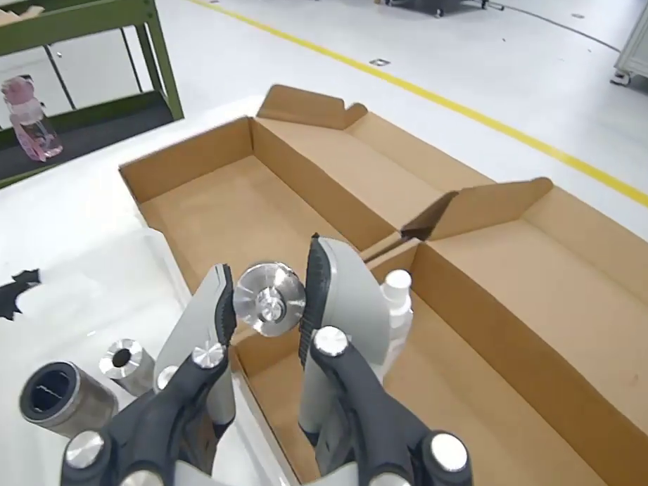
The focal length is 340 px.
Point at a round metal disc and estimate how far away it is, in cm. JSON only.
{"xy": [267, 307], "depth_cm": 11.3}
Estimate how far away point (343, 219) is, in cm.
41.1
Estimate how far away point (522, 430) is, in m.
0.27
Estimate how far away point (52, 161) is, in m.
0.97
